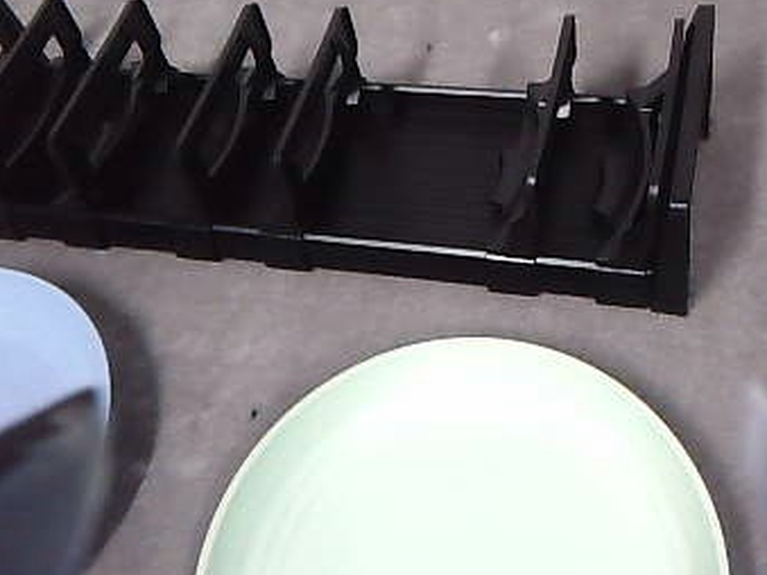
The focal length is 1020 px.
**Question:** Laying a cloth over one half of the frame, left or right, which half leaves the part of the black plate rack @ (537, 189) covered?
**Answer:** right

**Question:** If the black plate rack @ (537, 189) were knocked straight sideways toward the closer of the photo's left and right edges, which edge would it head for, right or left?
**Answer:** right

